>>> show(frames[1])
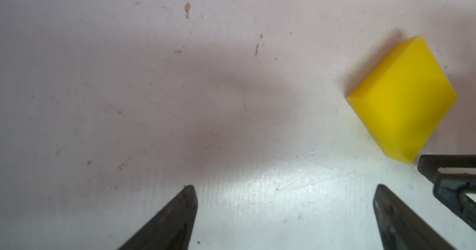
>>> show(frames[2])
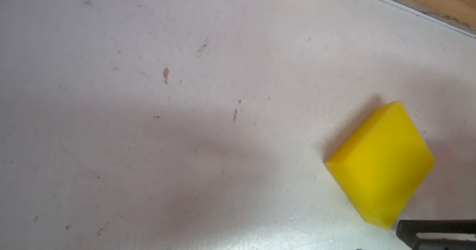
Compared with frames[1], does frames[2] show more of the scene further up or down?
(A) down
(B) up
(B) up
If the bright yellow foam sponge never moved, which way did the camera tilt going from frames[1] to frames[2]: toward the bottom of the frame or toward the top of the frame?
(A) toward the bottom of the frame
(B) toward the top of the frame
(B) toward the top of the frame
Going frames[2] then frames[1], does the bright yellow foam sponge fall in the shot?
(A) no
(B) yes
(A) no
